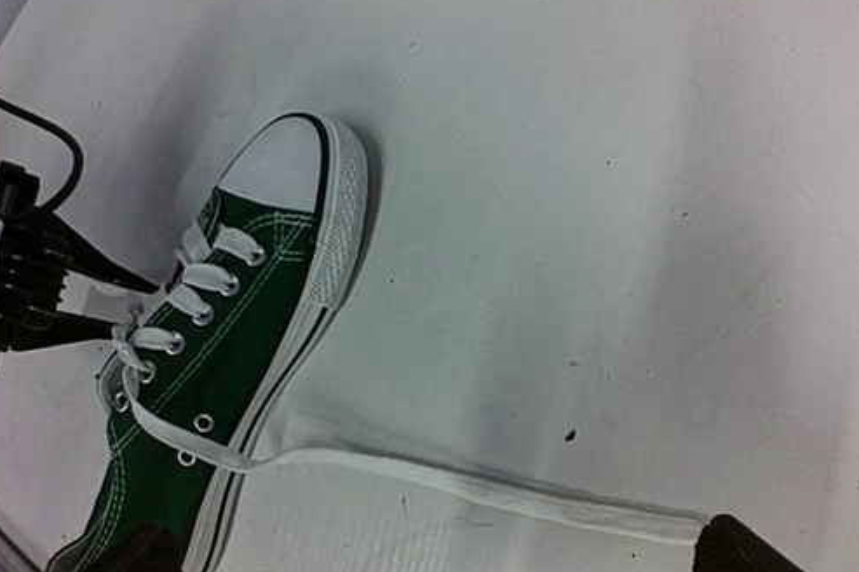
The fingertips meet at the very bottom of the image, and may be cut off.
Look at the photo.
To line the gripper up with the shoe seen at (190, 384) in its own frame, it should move 0.105 meters to the left and 0.064 meters down.
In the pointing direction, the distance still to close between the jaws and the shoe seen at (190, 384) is 0.123 meters.
